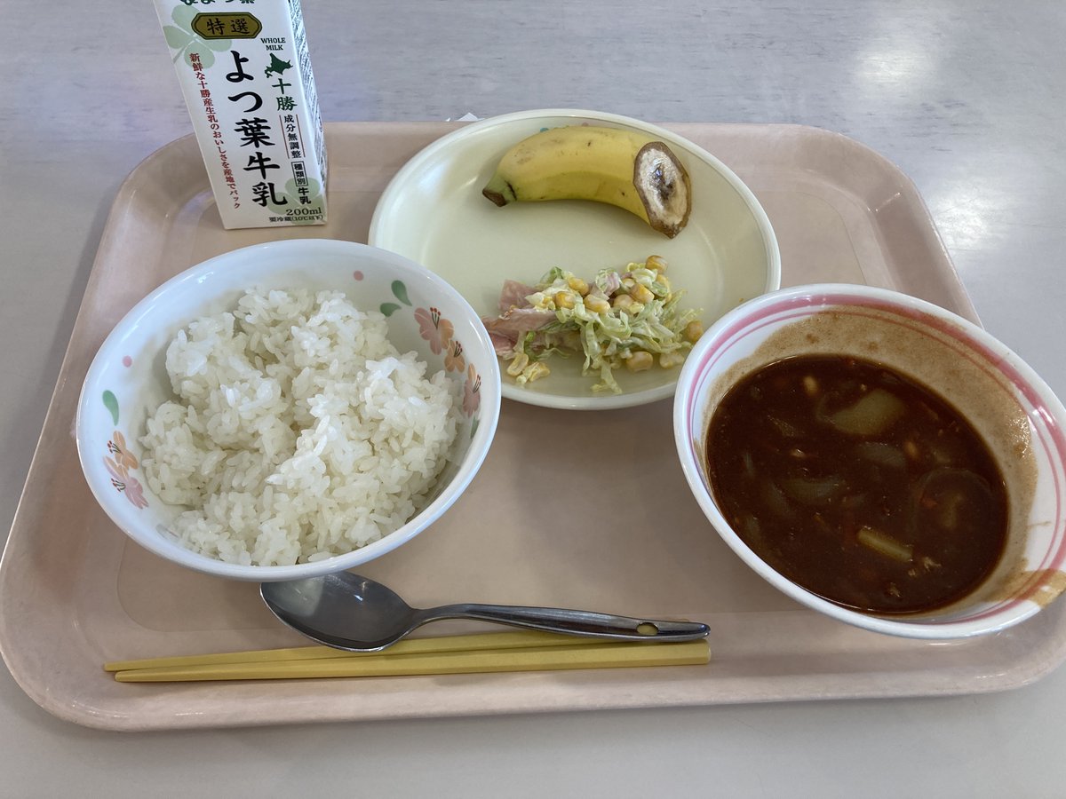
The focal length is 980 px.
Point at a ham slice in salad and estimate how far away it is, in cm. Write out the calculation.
Position in the image: (515, 318)
Opposite edges: (497, 353), (529, 286)
Size in pixels = √((529 − 497)² + (353 − 286)²) = 74 px
Real size ≈ 3.0 cm
Distance from the camera = focal length × real size ÷ size in pixels = 980 × 3.0 ÷ 74 = 39.7 cm
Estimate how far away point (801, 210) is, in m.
0.464
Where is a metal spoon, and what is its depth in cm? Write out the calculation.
Position in the image: (393, 620)
Opposite edges: (266, 601), (707, 629)
Size in pixels = √((707 − 266)² + (629 − 601)²) = 442 px
Real size ≈ 14.6 cm
Distance from the camera = focal length × real size ÷ size in pixels = 980 × 14.6 ÷ 442 = 32.4 cm
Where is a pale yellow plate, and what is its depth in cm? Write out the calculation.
Position in the image: (570, 241)
Opposite edges: (378, 202), (778, 279)
Size in pixels = √((778 − 378)² + (279 − 202)²) = 407 px
Real size ≈ 18.2 cm
Distance from the camera = focal length × real size ÷ size in pixels = 980 × 18.2 ÷ 407 = 43.8 cm
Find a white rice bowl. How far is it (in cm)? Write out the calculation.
Position in the image: (289, 408)
Opposite edges: (81, 456), (497, 363)
Size in pixels = √((497 − 81)² + (456 − 363)²) = 426 px
Real size ≈ 14.8 cm
Distance from the camera = focal length × real size ÷ size in pixels = 980 × 14.8 ÷ 426 = 34.0 cm
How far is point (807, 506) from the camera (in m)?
0.326
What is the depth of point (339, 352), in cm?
35.1
